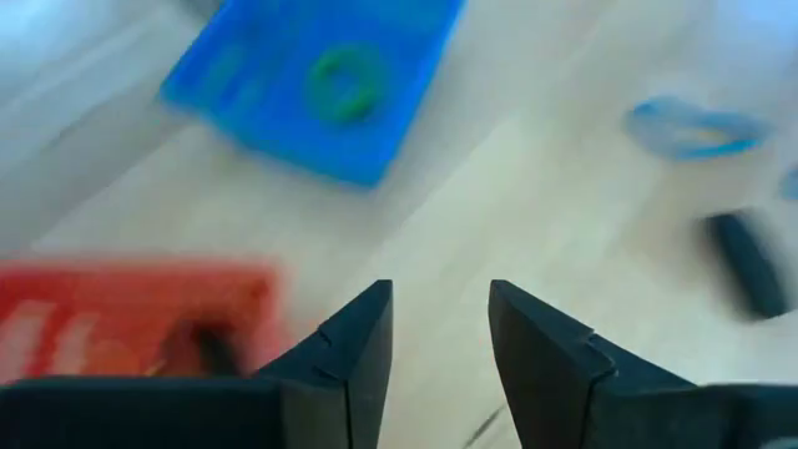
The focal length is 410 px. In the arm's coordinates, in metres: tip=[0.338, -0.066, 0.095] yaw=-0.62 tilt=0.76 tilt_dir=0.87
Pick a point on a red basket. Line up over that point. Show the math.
Red basket: at (92, 312)
Spot straight below the gripper: (407, 347)
Offset right in the image ≈ -0.151 m
Offset up in the image ≈ 0.012 m
Image right, in the arm's axes = (cos(yaw), sin(yaw)) = (cos(-0.62), sin(-0.62)) = (0.814, -0.581)
Image up, in the arm's axes = (-sin(yaw), cos(yaw)) = (0.581, 0.814)
Move = offset right · image right + offset up · image up = -0.151 · (0.814, -0.581) + 0.012 · (0.581, 0.814) = (-0.116, 0.097) m
Target = tip + move = (0.338, -0.066) + (-0.116, 0.097) = (0.222, 0.031) m
Distance to move = √((-0.116)² + 0.097²) = 0.151 m
Lined up to begin with (within 0.02 m)? 0.151 ≥ 0.02, so no
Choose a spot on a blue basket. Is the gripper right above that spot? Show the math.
Blue basket: at (303, 72)
Spot straight below the gripper: (407, 347)
Offset right in the image ≈ -0.067 m
Offset up in the image ≈ 0.168 m
Image right, in the arm's axes = (cos(yaw), sin(yaw)) = (cos(-0.62), sin(-0.62)) = (0.814, -0.581)
Image up, in the arm's axes = (-sin(yaw), cos(yaw)) = (0.581, 0.814)
Move = offset right · image right + offset up · image up = -0.067 · (0.814, -0.581) + 0.168 · (0.581, 0.814) = (0.043, 0.176) m
Target = tip + move = (0.338, -0.066) + (0.043, 0.176) = (0.381, 0.110) m
Distance to move = √(0.043² + 0.176²) = 0.181 m
Lined up (within 0.02 m)? 0.181 ≥ 0.02, so no
